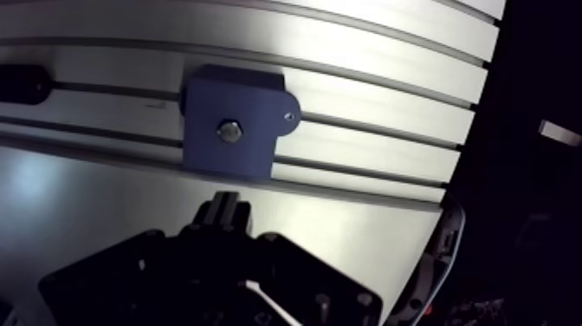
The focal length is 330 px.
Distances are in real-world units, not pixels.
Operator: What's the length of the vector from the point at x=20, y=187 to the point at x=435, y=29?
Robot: about 53cm
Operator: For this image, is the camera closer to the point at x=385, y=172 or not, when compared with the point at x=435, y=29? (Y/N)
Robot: N
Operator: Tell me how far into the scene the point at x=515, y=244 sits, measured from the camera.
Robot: about 154cm
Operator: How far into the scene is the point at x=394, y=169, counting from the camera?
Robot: about 35cm
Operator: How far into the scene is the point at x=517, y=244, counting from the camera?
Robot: about 154cm
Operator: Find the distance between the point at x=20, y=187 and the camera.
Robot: about 34cm
